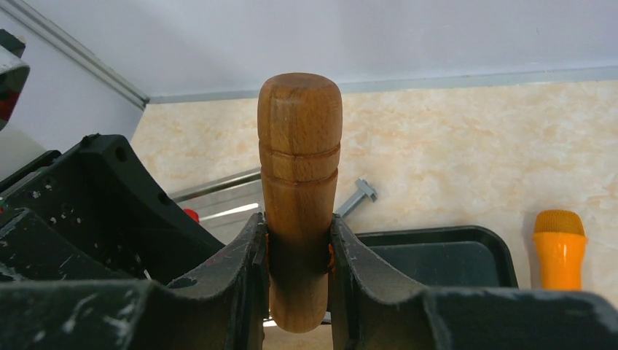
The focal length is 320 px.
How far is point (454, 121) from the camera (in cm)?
48.1
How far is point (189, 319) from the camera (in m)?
0.044
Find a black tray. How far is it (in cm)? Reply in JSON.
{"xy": [449, 257], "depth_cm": 40.7}
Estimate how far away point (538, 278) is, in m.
0.364
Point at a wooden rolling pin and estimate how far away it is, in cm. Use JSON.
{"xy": [299, 101], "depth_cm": 9.3}
